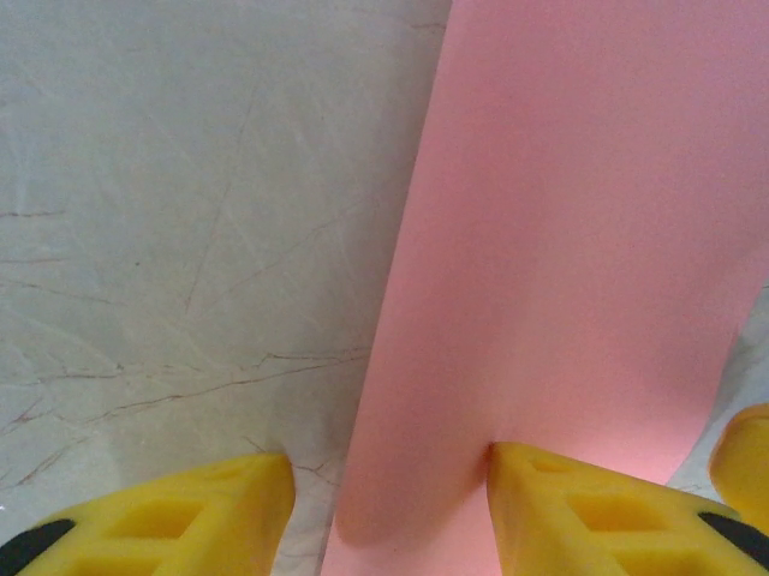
Q1. Check the wrist cam and decide if the hand goes up or down to aim at the pink paper at (580, 267).
A1. up

Q2. For alignment with the pink paper at (580, 267), would you move the gripper left or right?
A2. right

